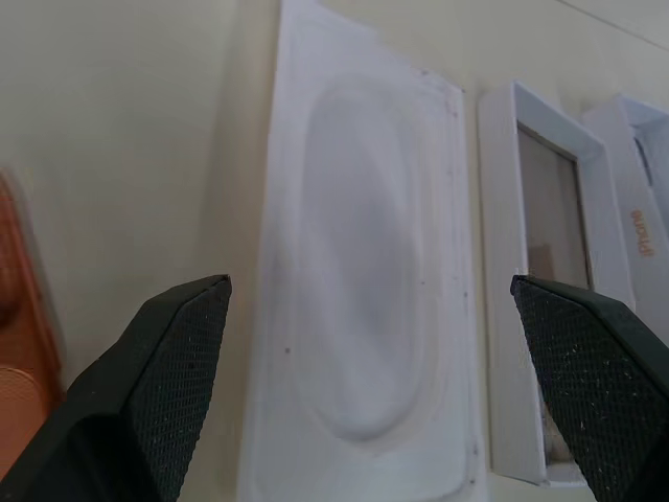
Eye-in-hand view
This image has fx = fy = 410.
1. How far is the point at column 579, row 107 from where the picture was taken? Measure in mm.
297 millimeters.
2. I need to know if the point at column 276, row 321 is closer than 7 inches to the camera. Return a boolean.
True
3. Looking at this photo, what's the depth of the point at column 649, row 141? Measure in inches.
12.7 inches.
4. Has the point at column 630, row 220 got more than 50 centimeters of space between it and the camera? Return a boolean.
False
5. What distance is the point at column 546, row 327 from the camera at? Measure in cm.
8.6 centimeters.
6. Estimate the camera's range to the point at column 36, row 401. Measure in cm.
8.7 centimeters.
